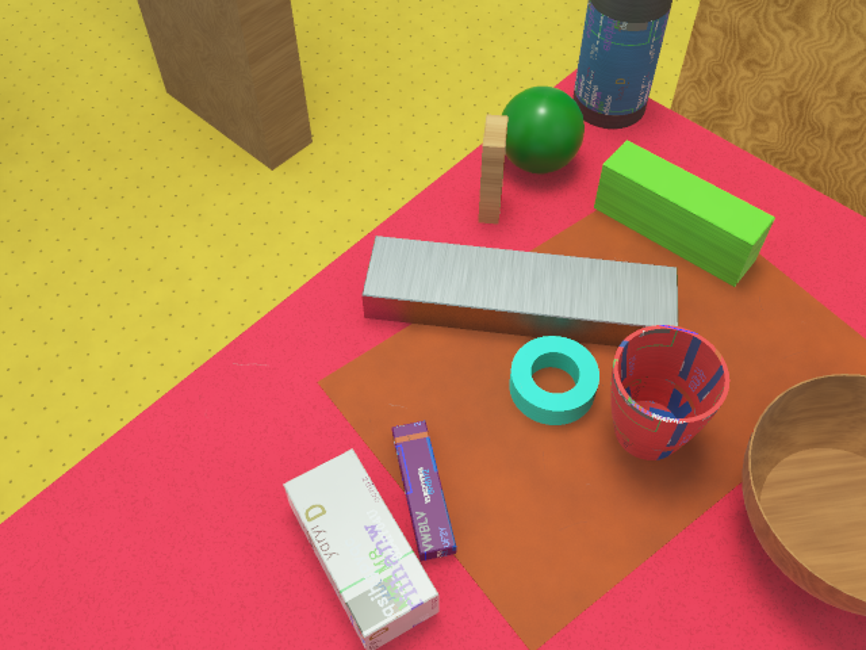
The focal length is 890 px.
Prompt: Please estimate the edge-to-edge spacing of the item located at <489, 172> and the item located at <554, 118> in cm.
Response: 1.4

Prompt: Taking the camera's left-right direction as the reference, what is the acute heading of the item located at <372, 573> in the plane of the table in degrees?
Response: 60

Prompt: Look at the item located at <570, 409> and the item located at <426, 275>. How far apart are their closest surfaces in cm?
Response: 1.0

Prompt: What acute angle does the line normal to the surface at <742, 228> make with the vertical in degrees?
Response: 1

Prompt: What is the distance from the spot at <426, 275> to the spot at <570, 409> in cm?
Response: 13.7

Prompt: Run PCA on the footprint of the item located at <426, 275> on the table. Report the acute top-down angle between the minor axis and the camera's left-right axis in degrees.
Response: 82

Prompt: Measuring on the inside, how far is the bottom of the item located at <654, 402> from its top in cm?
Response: 6.8

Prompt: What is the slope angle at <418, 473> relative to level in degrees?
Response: 0

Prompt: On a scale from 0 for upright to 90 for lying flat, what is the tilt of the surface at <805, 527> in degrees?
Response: 90

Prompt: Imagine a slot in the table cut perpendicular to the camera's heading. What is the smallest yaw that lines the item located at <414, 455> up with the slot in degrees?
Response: 77

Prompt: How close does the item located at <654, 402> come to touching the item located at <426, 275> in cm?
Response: 3.5

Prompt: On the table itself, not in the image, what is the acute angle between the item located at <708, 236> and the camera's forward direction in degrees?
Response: 50

